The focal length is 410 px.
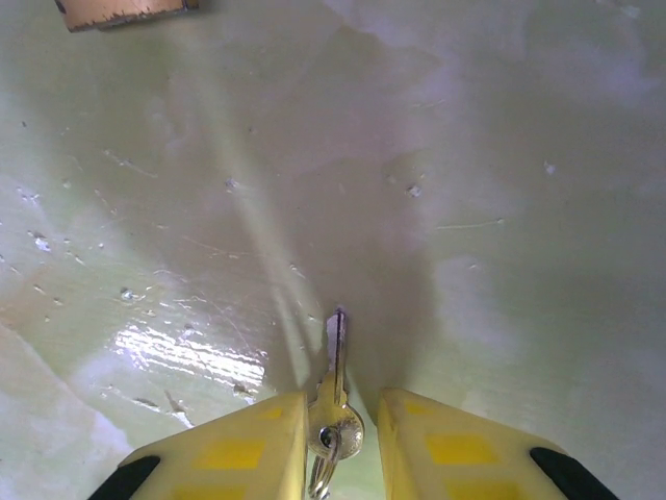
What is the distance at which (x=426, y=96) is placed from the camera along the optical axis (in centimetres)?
8.9

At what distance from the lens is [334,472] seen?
0.318ft

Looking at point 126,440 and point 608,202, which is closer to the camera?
point 608,202

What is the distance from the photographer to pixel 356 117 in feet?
0.30

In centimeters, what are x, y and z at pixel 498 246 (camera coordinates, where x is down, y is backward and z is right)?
(-0.1, -8.8, 3.6)

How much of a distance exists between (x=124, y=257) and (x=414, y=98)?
0.08m

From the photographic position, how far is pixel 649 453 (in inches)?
3.40

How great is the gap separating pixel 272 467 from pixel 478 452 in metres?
0.03

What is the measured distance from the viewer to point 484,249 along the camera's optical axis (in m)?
0.09

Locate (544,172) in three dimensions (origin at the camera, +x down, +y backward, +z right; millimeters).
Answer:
(-17, -86, 45)

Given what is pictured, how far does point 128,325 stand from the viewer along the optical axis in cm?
10.3

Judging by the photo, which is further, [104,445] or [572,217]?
[104,445]

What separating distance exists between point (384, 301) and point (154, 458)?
54 millimetres

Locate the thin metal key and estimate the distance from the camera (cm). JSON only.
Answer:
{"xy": [335, 391], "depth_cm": 9.4}

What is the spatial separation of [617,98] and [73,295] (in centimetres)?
13.5

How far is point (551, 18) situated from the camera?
8.4cm

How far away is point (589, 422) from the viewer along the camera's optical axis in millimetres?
88
